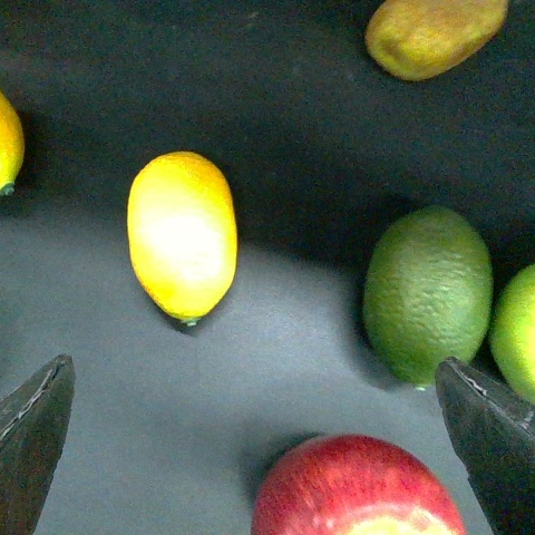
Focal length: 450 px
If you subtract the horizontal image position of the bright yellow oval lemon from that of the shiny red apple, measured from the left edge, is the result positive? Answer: yes
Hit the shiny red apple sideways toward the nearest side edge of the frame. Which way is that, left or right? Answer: right
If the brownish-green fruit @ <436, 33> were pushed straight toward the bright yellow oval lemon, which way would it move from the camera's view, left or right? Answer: left
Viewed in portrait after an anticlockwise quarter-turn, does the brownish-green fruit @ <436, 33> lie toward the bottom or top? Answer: top
